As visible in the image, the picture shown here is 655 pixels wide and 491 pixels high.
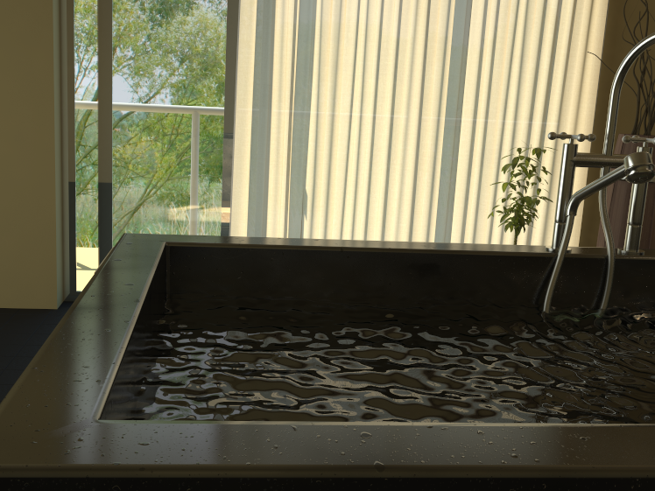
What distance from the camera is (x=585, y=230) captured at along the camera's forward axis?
13.2 ft

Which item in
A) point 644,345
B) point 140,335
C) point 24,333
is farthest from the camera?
point 24,333

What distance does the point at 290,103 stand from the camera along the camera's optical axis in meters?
3.65

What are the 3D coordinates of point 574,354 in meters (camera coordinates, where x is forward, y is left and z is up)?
(1.33, -0.42, -0.19)

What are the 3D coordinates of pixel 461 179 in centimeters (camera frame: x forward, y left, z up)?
(385, -66, 32)

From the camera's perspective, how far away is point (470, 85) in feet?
12.4

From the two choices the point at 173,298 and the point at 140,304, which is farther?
the point at 173,298

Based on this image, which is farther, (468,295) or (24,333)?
(24,333)

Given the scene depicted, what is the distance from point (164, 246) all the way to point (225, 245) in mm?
126

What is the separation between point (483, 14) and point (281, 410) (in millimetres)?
3115

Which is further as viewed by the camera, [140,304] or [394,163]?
[394,163]

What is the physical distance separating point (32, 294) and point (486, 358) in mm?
2941

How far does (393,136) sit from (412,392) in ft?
9.02

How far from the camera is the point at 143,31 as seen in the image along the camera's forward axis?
3709 mm

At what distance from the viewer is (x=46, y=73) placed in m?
3.52

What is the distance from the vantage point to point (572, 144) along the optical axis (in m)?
1.64

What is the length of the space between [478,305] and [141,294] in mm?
786

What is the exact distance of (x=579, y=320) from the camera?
1563mm

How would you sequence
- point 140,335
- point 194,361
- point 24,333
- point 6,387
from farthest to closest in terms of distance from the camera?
point 24,333, point 6,387, point 194,361, point 140,335

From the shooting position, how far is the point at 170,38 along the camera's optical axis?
3734mm

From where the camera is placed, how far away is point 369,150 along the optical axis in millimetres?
3764

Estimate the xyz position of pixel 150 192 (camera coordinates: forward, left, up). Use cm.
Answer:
(385, 89, 27)

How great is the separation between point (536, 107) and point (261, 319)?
2749 millimetres
